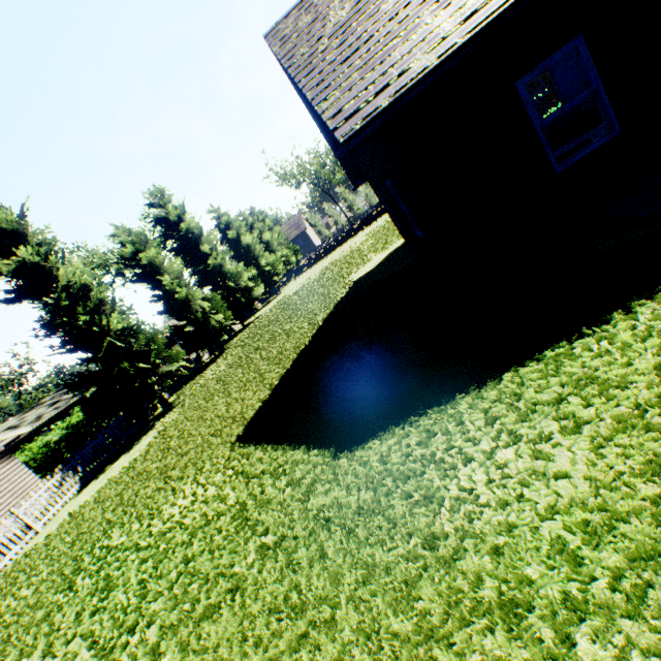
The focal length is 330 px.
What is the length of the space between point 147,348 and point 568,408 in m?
17.5

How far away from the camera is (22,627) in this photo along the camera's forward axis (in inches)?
234

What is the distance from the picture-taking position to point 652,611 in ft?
5.53

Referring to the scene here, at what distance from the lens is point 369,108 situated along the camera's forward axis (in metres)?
5.42

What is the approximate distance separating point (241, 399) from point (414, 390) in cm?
640

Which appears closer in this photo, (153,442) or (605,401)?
(605,401)

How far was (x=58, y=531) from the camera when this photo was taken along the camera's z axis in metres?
9.88

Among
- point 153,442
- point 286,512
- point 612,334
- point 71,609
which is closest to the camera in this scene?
point 612,334

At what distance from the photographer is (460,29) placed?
5031 millimetres

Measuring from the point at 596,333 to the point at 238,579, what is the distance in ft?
15.0

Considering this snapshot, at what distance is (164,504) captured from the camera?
658cm

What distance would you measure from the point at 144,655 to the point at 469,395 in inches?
177

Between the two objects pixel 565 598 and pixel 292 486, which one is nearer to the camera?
pixel 565 598

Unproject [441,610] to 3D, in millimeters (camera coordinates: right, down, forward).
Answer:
(753, 1902, 2242)

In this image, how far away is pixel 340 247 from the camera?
41969 millimetres

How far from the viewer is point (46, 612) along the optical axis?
5742 millimetres

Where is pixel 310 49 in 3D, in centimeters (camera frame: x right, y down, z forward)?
(-46, -639, 751)

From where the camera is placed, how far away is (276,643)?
272 cm

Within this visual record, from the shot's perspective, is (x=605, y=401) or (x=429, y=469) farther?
(x=429, y=469)

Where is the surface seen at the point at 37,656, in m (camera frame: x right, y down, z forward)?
(-4.25, 4.73, 4.80)

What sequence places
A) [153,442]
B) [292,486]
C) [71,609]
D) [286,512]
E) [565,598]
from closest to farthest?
[565,598] → [286,512] → [292,486] → [71,609] → [153,442]

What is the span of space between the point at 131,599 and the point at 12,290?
15468mm

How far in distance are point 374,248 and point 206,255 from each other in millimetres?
16886
